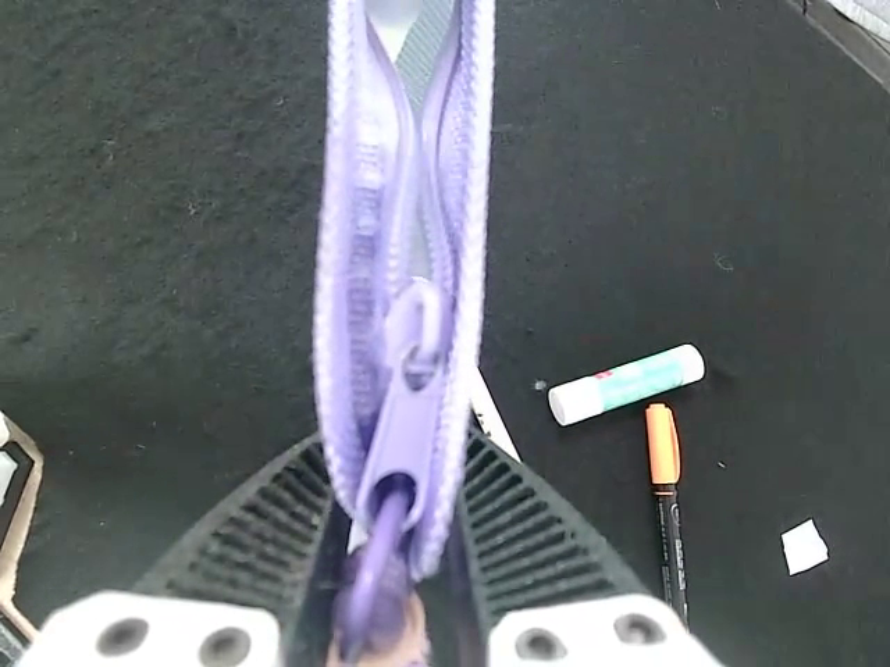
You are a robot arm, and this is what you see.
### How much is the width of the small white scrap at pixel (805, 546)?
Maybe 2.3 cm.

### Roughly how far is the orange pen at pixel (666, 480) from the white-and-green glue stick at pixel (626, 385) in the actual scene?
About 5.2 cm apart.

